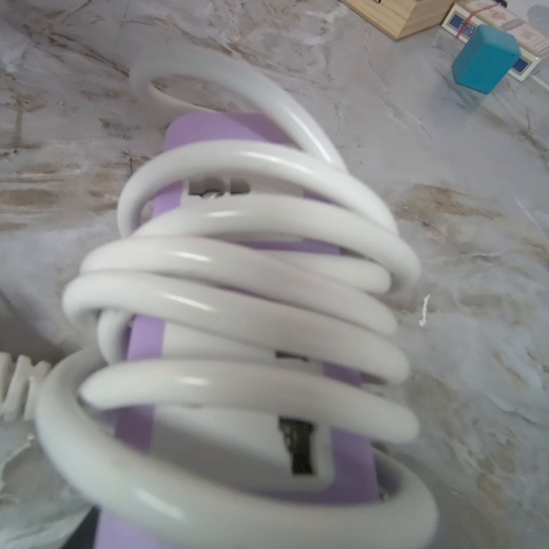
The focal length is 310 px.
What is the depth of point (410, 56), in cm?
26.0
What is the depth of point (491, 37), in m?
0.233
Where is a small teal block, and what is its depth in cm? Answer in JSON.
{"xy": [489, 55], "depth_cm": 23.3}
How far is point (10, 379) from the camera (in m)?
0.086
